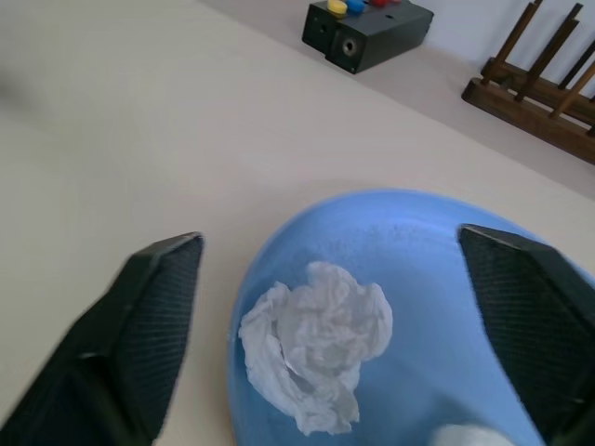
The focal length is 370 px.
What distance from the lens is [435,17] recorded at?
47.8 cm

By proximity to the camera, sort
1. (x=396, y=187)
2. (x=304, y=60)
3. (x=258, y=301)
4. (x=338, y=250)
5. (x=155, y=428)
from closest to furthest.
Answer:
1. (x=155, y=428)
2. (x=258, y=301)
3. (x=338, y=250)
4. (x=396, y=187)
5. (x=304, y=60)

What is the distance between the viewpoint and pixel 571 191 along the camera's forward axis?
0.32 m

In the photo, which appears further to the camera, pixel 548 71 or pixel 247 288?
pixel 548 71

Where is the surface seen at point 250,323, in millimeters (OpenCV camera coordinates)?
(-16, 38, 135)

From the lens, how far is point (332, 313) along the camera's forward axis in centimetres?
14.5

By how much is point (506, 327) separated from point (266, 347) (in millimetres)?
80

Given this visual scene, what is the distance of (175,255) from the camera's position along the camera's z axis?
8.0 centimetres

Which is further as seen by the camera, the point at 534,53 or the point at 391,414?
the point at 534,53

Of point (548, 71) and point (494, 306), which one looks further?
point (548, 71)

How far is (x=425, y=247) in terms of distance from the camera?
21.1 cm

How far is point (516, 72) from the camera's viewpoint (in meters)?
0.44

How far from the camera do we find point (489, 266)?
86 millimetres

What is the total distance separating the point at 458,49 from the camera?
1.596ft

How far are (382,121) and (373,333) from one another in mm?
236

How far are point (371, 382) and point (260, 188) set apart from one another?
0.13 m

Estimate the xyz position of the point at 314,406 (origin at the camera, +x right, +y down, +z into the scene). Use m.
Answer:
(0.007, 0.066, 0.130)

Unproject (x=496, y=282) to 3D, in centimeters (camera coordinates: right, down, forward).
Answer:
(4.6, 1.4, 8.3)

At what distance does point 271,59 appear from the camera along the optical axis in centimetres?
36.9

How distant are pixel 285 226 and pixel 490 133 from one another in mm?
298

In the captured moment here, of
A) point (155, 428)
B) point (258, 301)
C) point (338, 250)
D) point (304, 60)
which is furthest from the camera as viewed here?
point (304, 60)

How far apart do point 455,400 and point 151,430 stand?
0.424ft

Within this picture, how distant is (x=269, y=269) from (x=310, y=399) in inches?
2.18
